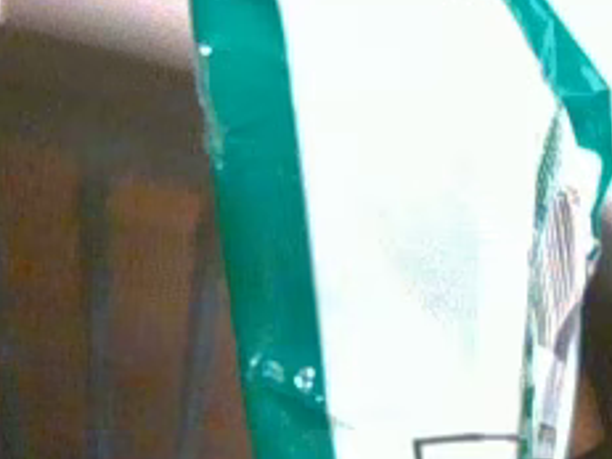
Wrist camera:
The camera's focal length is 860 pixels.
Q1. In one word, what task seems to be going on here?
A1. Unclear

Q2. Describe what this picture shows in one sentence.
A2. A blurry close-up of a shiny white packet with green edges and a barcode-like patch of stripes on its right side, in front of a brown background with darker vertical bands.

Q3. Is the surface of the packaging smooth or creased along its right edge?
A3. Creased and crumpled

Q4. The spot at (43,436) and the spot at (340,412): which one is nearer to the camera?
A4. The spot at (340,412).

